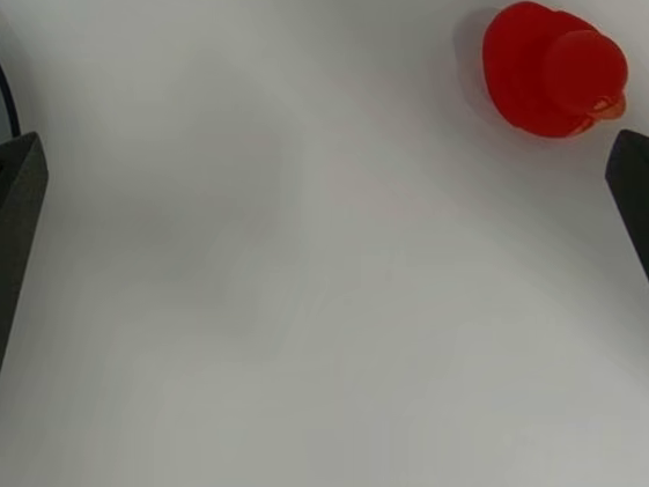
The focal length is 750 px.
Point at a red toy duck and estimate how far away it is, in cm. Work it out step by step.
Position in the image: (554, 67)
Opposite edges: (484, 69), (626, 69)
Apparent size = 626 - 484 = 142 px
Real size ~ 4.6 cm
Depth = focal length * real size / apparent size = 750 * 4.6 / 142 = 24.3 cm
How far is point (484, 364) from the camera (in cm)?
26.0
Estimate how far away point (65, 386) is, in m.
0.266
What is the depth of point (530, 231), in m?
0.269
